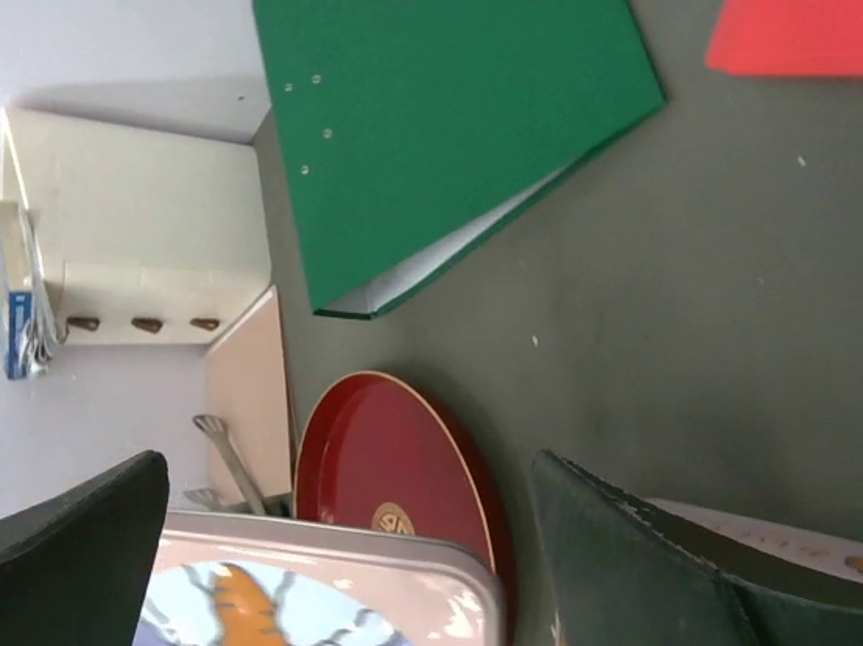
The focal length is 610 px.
1. Compared with the jaws, is the lid near (296, 634) on the left or the right?
left
2. What is the depth value of the gold emblem near (390, 517)? (Unit: mm)
530
3. What side-to-side motion aligns the claw with the gold emblem near (390, 517)? (Unit: mm) Positive means right.
+27
4. How far away from the viewer does the lid near (296, 634) sit? (Unit: mm)
230
